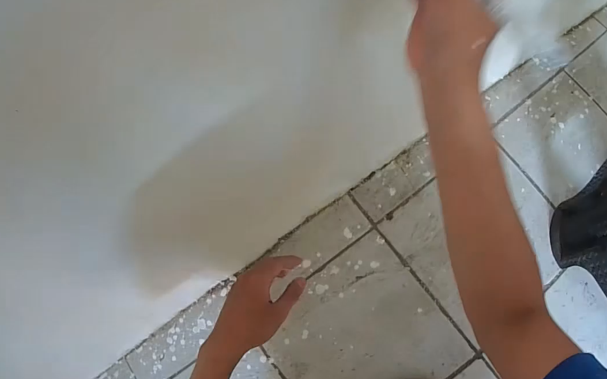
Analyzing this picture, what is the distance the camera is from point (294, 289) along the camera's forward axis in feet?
1.342

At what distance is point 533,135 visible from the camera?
628mm

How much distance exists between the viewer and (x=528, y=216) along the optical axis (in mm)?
574

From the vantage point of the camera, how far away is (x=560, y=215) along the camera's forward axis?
0.540 m

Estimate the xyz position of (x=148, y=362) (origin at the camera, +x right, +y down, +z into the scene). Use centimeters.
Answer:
(-34.0, 36.0, 63.7)

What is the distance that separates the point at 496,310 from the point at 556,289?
16.31 inches

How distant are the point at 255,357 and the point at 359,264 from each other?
0.860 feet

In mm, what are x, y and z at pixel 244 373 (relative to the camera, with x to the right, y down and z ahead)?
(-119, 341, 593)

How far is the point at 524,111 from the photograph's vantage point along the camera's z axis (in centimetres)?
64.7

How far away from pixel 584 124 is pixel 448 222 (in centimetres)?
63.6

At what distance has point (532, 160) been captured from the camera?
610 millimetres

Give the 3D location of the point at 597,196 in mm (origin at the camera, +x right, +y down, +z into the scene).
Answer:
(481, 5, 436)

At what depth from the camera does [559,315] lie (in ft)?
1.636

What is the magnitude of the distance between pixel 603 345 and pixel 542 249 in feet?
0.806

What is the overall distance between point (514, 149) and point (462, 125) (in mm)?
516

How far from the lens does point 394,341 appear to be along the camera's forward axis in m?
0.557

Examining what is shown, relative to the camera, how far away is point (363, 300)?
1.956ft

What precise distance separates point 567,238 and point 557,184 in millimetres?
138
